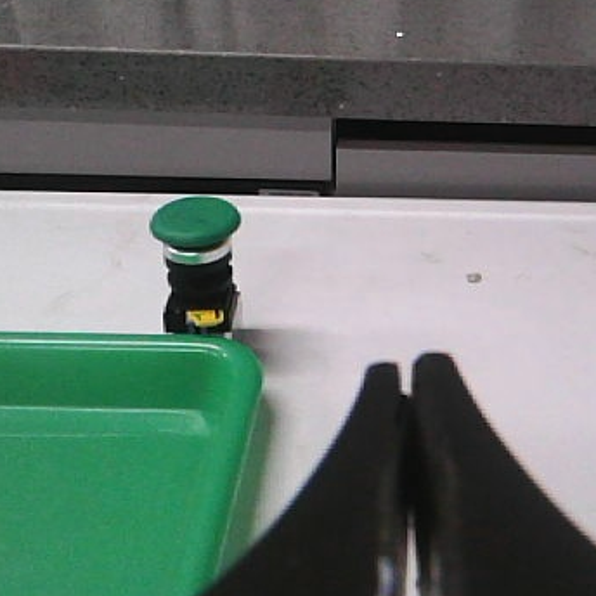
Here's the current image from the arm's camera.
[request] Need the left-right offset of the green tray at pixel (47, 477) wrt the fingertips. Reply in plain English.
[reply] The side offset from the fingertips to the green tray at pixel (47, 477) works out to 144 millimeters left.
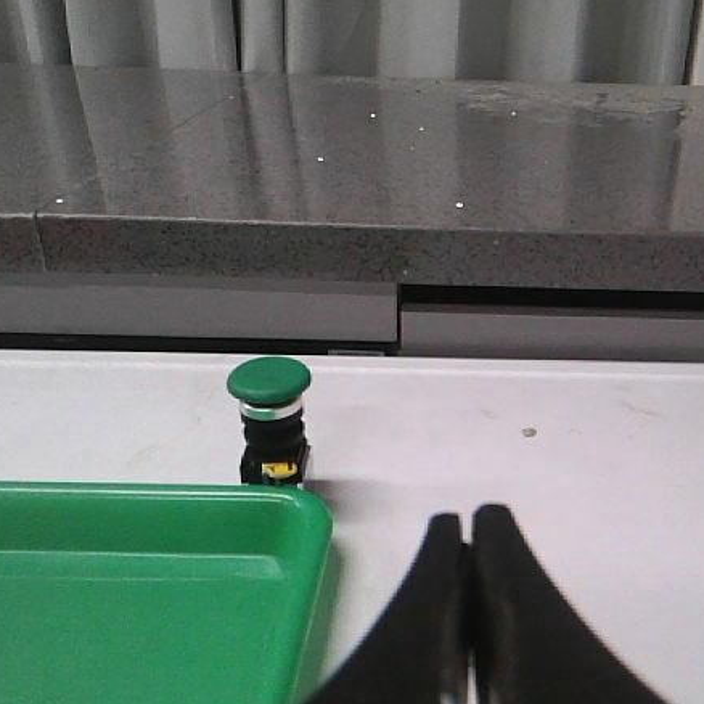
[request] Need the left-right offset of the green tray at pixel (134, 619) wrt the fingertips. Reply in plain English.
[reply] The side offset from the fingertips to the green tray at pixel (134, 619) works out to 144 millimeters left.
